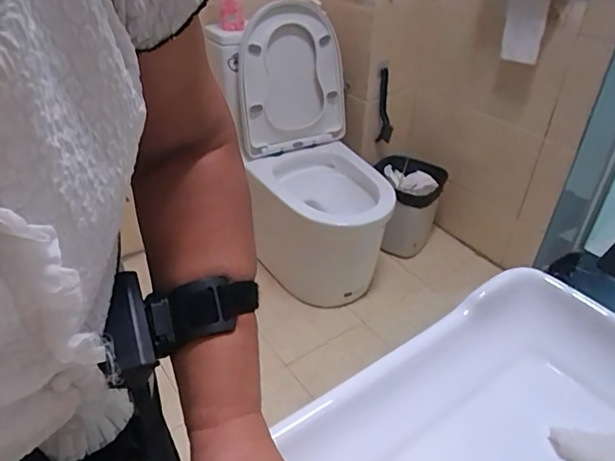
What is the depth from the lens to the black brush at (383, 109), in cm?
178.4
